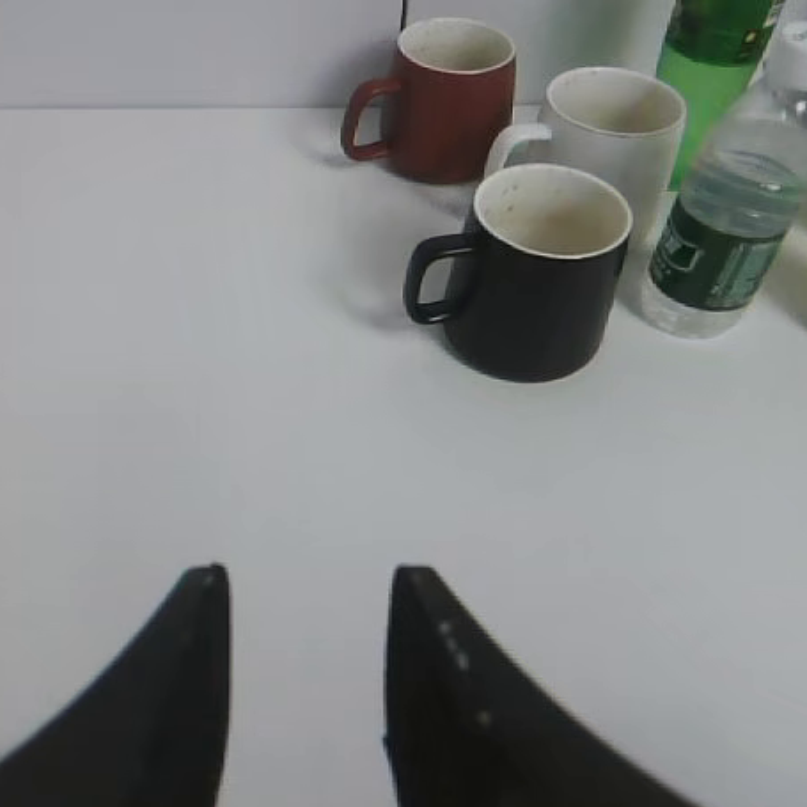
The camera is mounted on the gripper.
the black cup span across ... 4.0 inches
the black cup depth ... 17.0 inches
